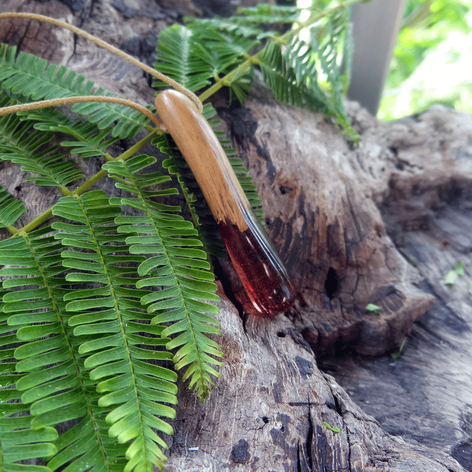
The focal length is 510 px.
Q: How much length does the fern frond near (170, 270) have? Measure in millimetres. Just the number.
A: 51
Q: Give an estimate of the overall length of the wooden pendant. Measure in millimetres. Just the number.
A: 59
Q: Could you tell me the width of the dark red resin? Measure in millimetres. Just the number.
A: 10
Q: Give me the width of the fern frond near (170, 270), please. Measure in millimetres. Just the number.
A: 16
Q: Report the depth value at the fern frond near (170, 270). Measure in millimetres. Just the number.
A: 107
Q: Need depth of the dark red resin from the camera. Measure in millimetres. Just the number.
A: 120
